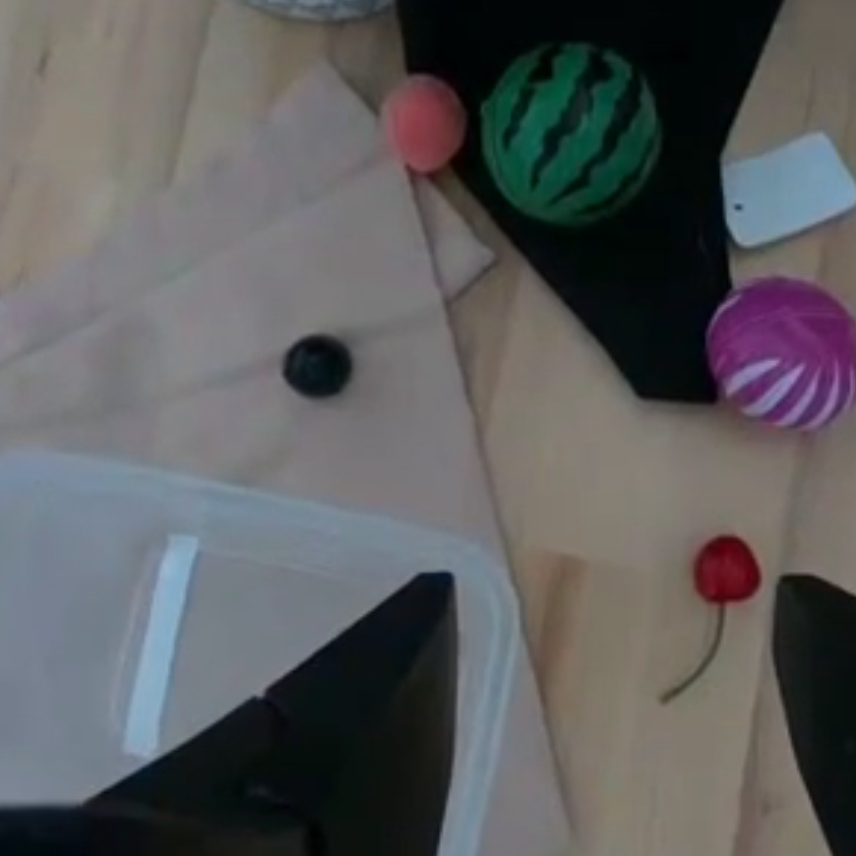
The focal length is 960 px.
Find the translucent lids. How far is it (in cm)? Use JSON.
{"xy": [308, 618], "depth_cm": 35.4}
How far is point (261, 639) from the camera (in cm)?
35.4
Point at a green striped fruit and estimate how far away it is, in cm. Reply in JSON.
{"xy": [571, 131], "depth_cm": 31.1}
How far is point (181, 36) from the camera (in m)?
0.40
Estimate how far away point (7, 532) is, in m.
0.35
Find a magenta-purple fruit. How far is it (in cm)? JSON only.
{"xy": [786, 355], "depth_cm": 30.8}
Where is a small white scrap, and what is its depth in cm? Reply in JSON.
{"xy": [789, 184], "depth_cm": 35.9}
